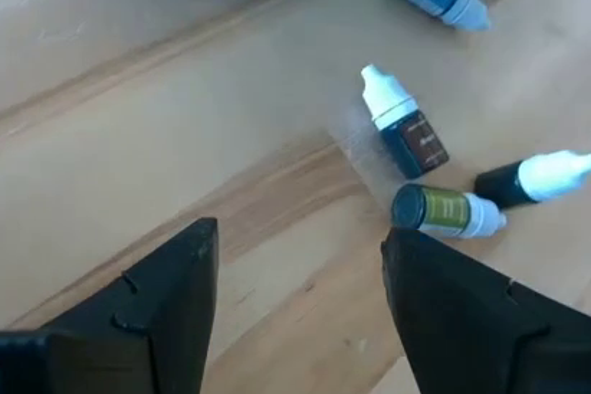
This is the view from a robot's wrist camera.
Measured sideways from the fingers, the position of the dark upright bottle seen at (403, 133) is 4.4 cm to the right.
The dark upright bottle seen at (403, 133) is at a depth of 17.9 cm.
